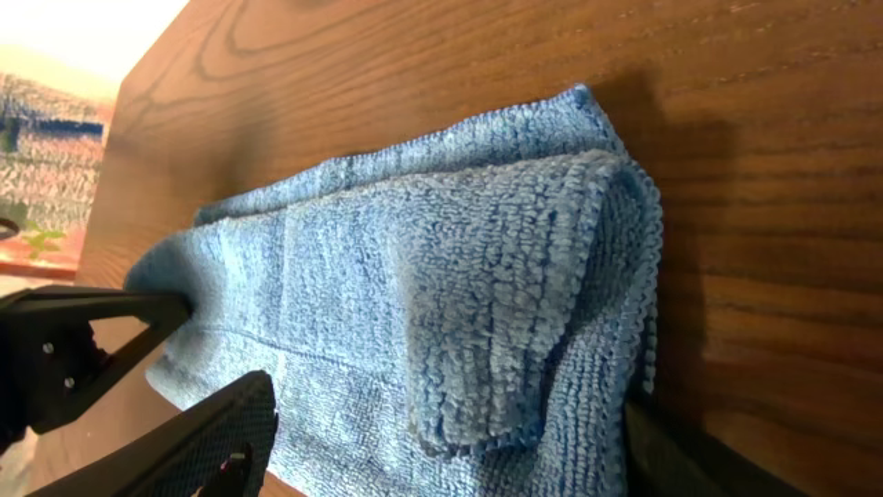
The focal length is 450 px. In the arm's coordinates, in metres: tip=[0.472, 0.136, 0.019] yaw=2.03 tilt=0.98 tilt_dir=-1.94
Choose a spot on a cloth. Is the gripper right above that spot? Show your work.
Cloth: pixel (451, 325)
Where the gripper would land: (447, 409)
Error right in the image ≈ 0.001 m
Error up in the image ≈ 0.018 m
Image right, in the arm's axes = (cos(yaw), sin(yaw)) = (cos(2.03), sin(2.03)) = (-0.443, 0.896)
Image up, in the arm's axes = (-sin(yaw), cos(yaw)) = (-0.896, -0.443)
Move = error right × image right + error up × image up = 0.001 × (-0.443, 0.896) + 0.018 × (-0.896, -0.443) = (-0.017, -0.007) m
Goal = tip + move = (0.472, 0.136) + (-0.017, -0.007) = (0.455, 0.129) m
Distance to move = √((-0.017)² + (-0.007)²) = 0.018 m
Lined up (within 0.02 m)? 0.018 < 0.02, so yes
